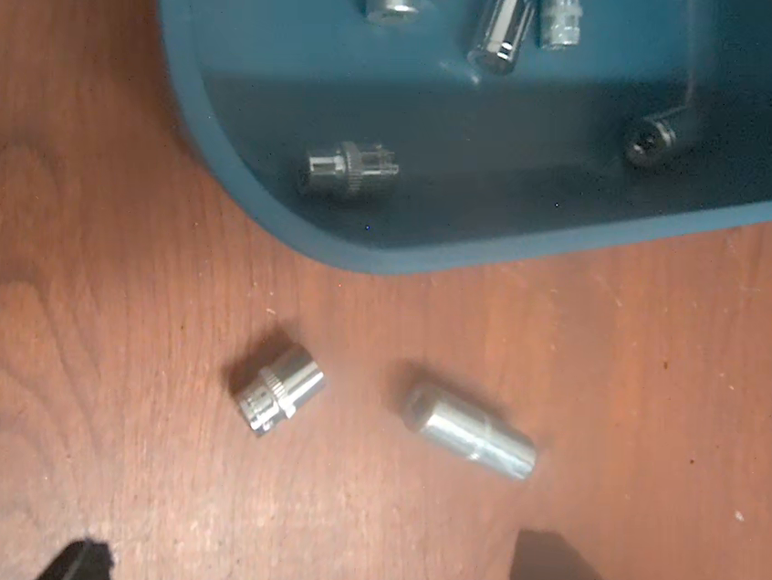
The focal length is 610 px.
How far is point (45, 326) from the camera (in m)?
0.167
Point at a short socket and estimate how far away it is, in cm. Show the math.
Position in the image: (278, 393)
Opposite edges: (243, 416), (317, 364)
Size in the image = sqrt((317 - 243)^2 + (416 - 364)^2) = 90 px
True size ≈ 2.5 cm
Distance from the camera = focal length * true size / size in the image = 610 * 2.5 / 90 = 16.9 cm
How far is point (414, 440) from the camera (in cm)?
21.4
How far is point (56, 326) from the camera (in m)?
0.168
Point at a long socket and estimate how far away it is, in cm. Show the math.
Position in the image: (473, 430)
Opposite edges: (407, 397), (534, 466)
Size in the image = sqrt((534 - 407)^2 + (466 - 397)^2) = 145 px
True size ≈ 5.1 cm
Distance from the camera = focal length * true size / size in the image = 610 * 5.1 / 145 = 21.5 cm
